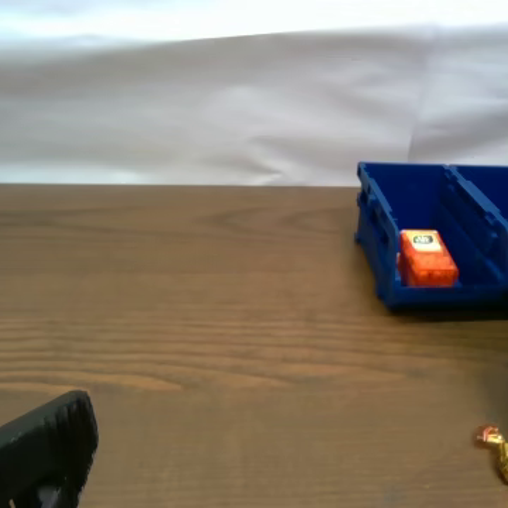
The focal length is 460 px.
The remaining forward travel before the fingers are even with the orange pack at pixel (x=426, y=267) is 28 centimetres.
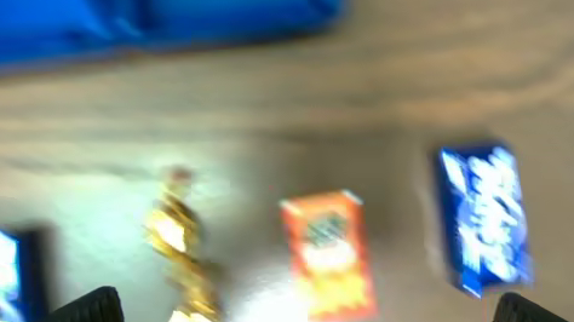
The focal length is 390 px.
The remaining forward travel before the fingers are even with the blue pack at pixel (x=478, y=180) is 12 centimetres.
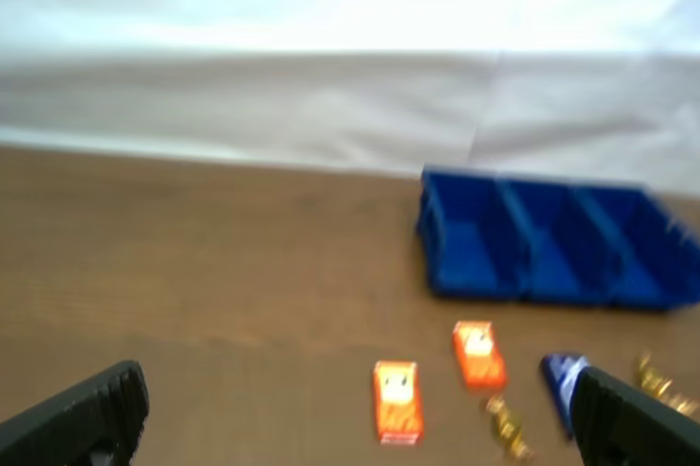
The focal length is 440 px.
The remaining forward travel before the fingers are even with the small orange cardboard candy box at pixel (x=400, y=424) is 18 centimetres.
